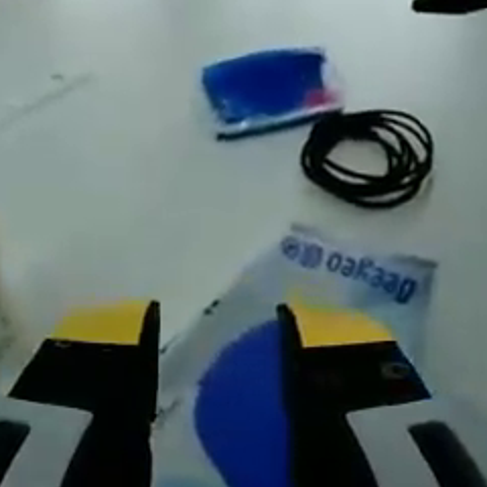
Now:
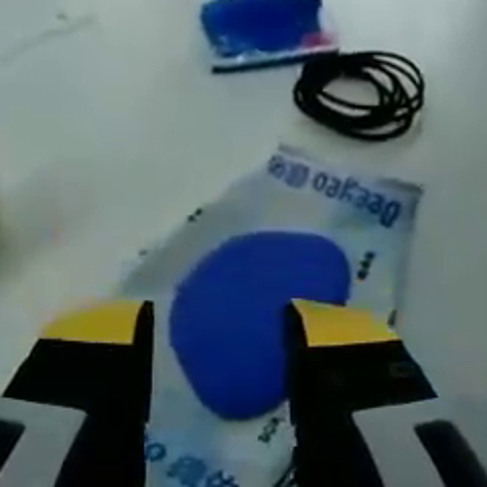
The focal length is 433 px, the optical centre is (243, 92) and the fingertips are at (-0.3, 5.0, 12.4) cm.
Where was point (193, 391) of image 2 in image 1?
[221, 478]
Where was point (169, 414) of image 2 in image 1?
out of view
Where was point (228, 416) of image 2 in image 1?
out of view
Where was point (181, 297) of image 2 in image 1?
[204, 391]
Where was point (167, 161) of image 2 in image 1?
[177, 243]
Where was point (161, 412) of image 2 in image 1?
out of view
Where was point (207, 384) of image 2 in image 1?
[235, 473]
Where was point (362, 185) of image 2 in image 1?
[377, 264]
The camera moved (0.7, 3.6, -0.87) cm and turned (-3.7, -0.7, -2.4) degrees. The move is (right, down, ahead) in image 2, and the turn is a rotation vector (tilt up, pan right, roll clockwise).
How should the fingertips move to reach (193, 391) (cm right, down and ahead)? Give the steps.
Match in image 1: (221, 478)
Lens distortion: too large to triangulate
Depth ≈ 16.0 cm
Right of the camera ≈ -2.2 cm
Down from the camera ≈ 13.4 cm
Offset = (right, down, depth) - fingertips = (-2.2, 13.4, 16.0) - (-0.3, 5.0, 12.4) = (-1.9, 8.4, 3.6) cm
If I closed now, would that point be between the fingertips? no
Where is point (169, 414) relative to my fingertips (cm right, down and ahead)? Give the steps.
Match in image 1: out of view, so can't triangulate
Depth ≈ 14.8 cm
Right of the camera ≈ -3.2 cm
Down from the camera ≈ 14.1 cm
Offset = (right, down, depth) - fingertips = (-3.2, 14.1, 14.8) - (-0.3, 5.0, 12.4) = (-2.9, 9.1, 2.4) cm
If I closed now, would that point be between the fingertips? no
